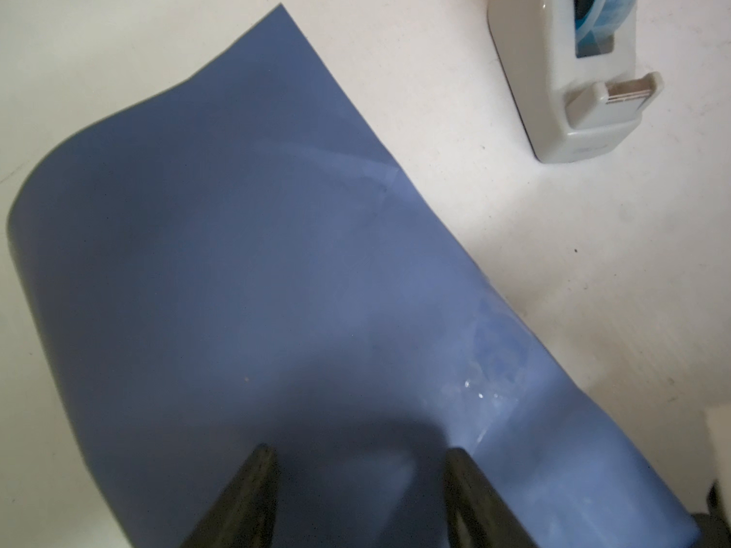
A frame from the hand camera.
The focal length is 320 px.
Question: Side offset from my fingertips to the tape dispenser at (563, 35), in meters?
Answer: It comes to 0.107 meters to the right.

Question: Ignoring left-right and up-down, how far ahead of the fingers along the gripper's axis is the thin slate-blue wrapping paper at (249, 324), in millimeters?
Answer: I'd say 25 millimeters.

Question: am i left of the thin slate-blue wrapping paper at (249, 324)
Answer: nope

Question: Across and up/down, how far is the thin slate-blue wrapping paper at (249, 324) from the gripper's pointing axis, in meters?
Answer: It's 0.035 meters to the left and 0.031 meters up in the gripper's frame.

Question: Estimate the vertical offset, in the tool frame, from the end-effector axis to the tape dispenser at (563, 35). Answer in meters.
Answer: The up/down offset of the tape dispenser at (563, 35) from the tool axis, in the gripper's own frame, is 0.120 meters up.

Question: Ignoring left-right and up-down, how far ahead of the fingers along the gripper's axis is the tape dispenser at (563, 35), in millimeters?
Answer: Approximately 142 millimeters.

